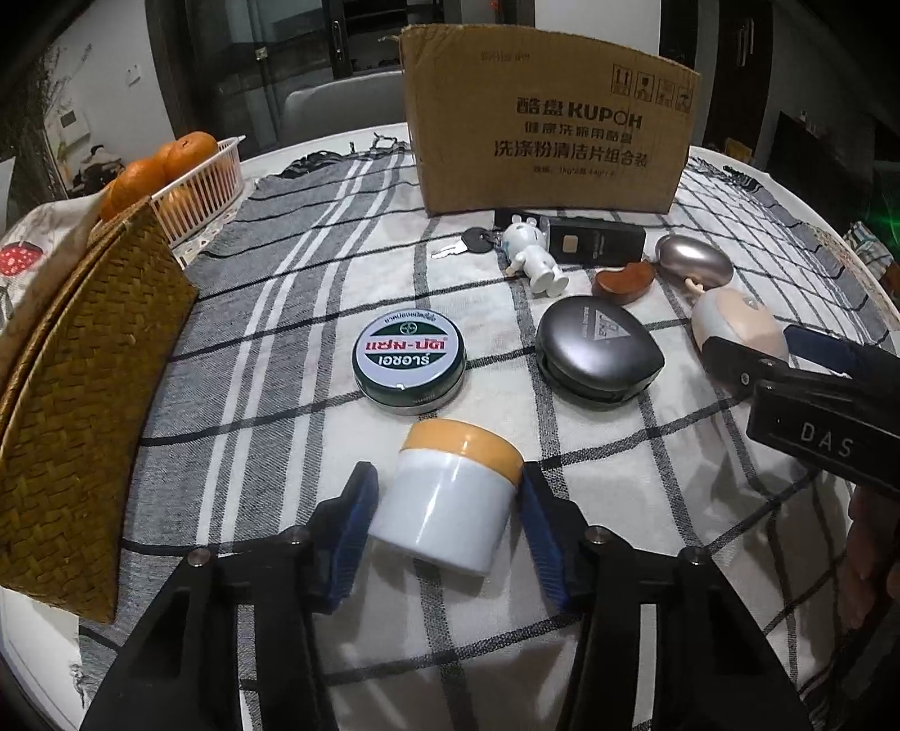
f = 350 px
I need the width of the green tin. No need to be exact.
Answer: Approximately 2 inches
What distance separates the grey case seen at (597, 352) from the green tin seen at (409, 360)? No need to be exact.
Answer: Approximately 3 inches
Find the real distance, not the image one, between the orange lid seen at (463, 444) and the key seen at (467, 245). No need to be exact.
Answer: Approximately 6 inches
